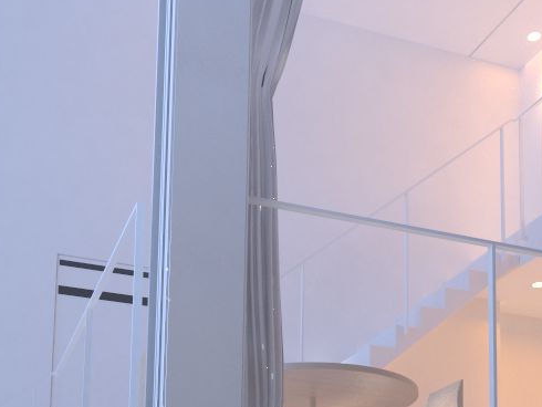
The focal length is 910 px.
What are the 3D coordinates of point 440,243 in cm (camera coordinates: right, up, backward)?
(77, -19, -430)

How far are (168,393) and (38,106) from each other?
2.48 meters

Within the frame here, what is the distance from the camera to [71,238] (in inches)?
146

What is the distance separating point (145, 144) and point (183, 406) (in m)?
2.46

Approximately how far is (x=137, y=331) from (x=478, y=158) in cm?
304

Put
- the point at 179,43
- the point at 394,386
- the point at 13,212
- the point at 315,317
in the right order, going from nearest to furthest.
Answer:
the point at 179,43, the point at 394,386, the point at 13,212, the point at 315,317

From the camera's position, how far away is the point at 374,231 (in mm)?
4203

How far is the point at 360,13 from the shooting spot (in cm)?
452

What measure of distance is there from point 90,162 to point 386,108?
4.61ft

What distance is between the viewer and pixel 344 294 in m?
4.02

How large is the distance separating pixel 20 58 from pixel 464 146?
2.00 metres

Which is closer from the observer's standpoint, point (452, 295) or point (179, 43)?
point (179, 43)

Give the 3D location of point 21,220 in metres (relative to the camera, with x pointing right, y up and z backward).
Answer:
(-0.96, -0.07, -3.66)

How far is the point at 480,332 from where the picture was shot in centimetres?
419

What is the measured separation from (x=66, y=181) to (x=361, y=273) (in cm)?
128

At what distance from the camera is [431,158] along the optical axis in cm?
447

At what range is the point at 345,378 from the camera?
8.04 feet

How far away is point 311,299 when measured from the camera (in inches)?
156

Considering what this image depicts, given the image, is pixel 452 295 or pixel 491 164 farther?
pixel 491 164

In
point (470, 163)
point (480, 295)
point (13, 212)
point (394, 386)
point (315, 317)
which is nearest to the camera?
point (394, 386)

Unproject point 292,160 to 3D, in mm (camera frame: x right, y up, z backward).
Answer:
(92, 159, -4195)

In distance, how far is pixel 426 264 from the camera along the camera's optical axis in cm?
423
